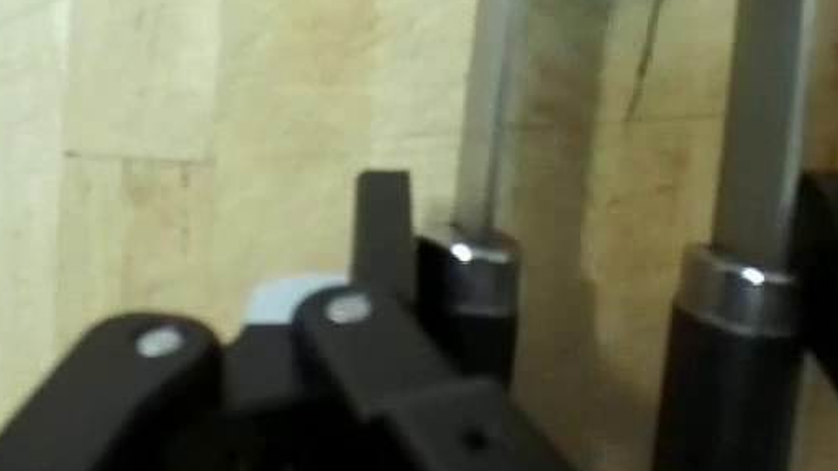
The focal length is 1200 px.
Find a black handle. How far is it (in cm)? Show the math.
Location: (732, 373)
Edges: (661, 401), (794, 418)
Size in pixels = √((794 − 661)² + (418 − 401)²) = 134 px
Physical size ≈ 1.8 cm
Distance = focal length × physical size / size in pixels = 1200 × 1.8 / 134 = 16.1 cm
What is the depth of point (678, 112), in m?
0.183
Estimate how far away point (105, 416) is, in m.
0.105
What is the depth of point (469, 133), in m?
0.170
